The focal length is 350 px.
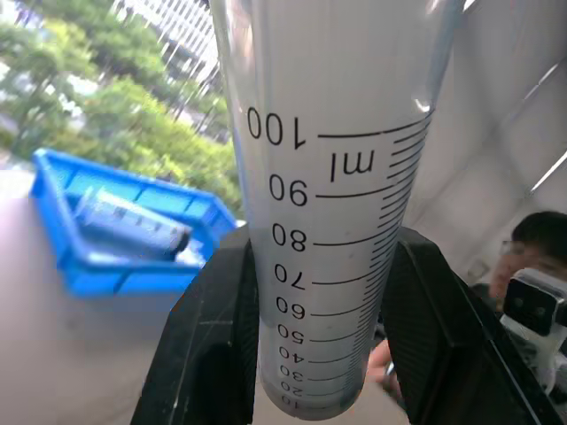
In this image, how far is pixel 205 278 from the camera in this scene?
0.220 ft

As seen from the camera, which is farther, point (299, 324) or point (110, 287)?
point (110, 287)

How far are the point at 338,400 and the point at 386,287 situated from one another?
3.7cm

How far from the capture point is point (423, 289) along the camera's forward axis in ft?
0.216

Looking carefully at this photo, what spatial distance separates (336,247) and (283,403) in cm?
5.9

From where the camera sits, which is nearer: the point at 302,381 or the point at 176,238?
the point at 302,381

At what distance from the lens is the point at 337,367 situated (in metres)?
0.087

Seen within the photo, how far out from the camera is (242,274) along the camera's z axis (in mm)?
66

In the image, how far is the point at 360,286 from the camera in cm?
7.1

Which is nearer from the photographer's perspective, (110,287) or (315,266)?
(315,266)

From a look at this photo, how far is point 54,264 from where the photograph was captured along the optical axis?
451mm

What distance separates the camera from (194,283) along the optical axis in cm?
6.7

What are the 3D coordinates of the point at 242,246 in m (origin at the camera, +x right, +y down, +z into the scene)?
(-0.009, 0.006, 0.074)

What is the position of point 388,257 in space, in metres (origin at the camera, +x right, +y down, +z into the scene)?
(0.021, 0.008, 0.072)

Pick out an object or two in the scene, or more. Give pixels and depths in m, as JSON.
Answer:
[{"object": "syringe", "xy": [328, 222], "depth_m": 0.059}, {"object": "person", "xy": [536, 257], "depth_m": 0.844}]

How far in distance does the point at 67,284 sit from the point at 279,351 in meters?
0.444

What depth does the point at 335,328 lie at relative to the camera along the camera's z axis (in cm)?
7.7
